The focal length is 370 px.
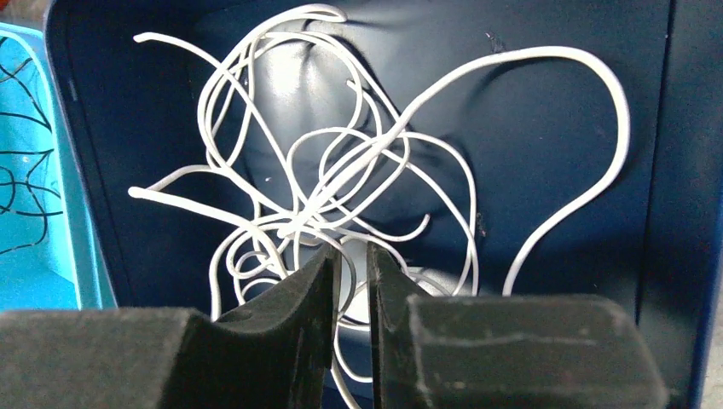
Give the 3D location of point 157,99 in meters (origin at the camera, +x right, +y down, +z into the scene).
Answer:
(-0.091, -0.045, 0.159)

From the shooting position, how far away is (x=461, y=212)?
13.6cm

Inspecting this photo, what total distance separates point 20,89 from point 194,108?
0.160m

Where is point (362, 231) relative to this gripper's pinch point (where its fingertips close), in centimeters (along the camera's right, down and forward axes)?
(0.3, -0.7, 0.8)

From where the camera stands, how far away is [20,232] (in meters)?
0.278

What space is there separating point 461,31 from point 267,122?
89mm

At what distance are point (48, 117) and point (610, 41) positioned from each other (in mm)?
307

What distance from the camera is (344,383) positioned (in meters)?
0.168

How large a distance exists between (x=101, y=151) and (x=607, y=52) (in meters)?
0.175

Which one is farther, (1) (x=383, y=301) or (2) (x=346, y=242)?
(2) (x=346, y=242)

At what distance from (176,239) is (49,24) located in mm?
92

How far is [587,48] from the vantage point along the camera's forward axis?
0.352ft

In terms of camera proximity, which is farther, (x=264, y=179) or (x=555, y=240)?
(x=264, y=179)

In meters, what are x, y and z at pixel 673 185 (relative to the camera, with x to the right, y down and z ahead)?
(0.087, -0.005, 0.104)

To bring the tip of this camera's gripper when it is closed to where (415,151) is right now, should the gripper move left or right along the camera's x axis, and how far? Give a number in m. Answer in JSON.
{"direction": "right", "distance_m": 0.023}

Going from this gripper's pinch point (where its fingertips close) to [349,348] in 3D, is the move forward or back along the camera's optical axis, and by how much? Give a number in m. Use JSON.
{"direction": "forward", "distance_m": 0.028}

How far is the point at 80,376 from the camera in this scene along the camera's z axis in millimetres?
30

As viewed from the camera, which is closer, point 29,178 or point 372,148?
point 372,148

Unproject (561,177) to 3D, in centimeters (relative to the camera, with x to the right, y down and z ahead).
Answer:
(6.3, -0.8, 11.9)

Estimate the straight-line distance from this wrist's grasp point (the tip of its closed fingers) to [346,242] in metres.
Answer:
0.013

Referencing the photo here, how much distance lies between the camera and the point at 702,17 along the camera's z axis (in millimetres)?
96

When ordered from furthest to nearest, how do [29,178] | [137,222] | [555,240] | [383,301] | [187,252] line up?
[29,178]
[187,252]
[137,222]
[555,240]
[383,301]

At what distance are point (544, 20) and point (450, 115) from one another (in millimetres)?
39

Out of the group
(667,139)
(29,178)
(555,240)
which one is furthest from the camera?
(29,178)

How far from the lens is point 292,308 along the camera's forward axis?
79mm

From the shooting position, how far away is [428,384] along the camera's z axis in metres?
0.032

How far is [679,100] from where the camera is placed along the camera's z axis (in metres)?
0.100
